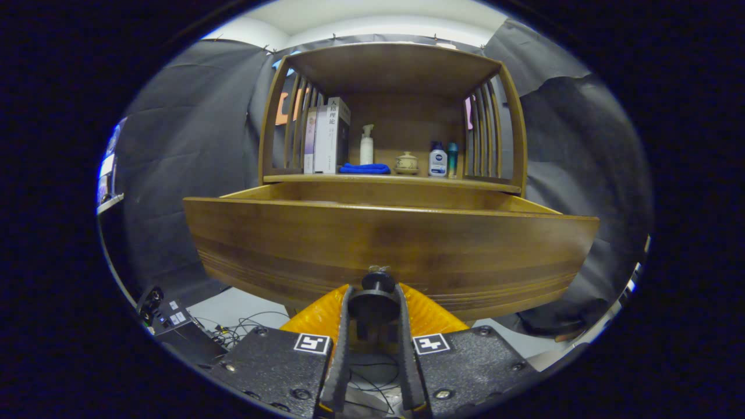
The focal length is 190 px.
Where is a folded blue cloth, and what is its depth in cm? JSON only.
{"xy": [364, 169], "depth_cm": 52.9}
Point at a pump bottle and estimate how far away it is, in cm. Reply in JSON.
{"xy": [366, 145], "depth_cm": 60.3}
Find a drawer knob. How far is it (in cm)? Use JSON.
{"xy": [377, 283], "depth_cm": 12.1}
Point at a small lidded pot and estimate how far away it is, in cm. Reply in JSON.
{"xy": [406, 163], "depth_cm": 58.4}
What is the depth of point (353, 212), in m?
0.14
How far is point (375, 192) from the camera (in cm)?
38.7
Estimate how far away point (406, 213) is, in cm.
13.5
